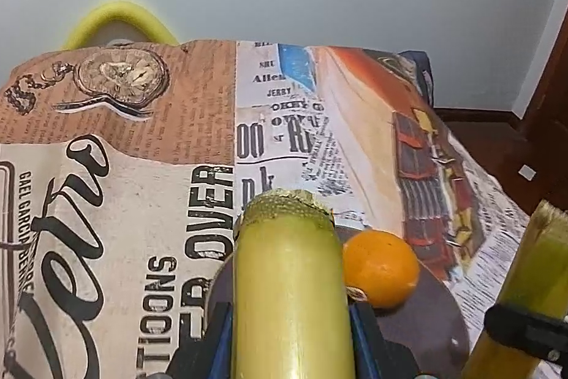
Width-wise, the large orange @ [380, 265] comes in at 6 cm.
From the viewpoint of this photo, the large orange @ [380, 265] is 26 cm away.
